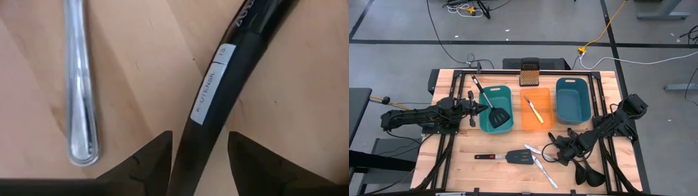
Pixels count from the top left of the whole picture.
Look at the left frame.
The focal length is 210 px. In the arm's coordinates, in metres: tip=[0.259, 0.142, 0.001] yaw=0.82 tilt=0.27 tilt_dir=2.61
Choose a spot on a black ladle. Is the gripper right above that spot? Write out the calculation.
Black ladle: at (219, 93)
Going straight down, the gripper lands at: (204, 139)
Offset right in the image ≈ 0.006 m
Offset up in the image ≈ 0.024 m
Image right, in the arm's axes = (cos(yaw), sin(yaw)) = (cos(0.82), sin(0.82)) = (0.682, 0.731)
Image up, in the arm's axes = (-sin(yaw), cos(yaw)) = (-0.731, 0.682)
Move = offset right × image right + offset up × image up = 0.006 × (0.682, 0.731) + 0.024 × (-0.731, 0.682) = (-0.013, 0.021) m
New position = tip + move = (0.259, 0.142) + (-0.013, 0.021) = (0.246, 0.163) m
Distance to move = √((-0.013)² + 0.021²) = 0.025 m
Lined up (within 0.02 m)? 0.025 ≥ 0.02, so no
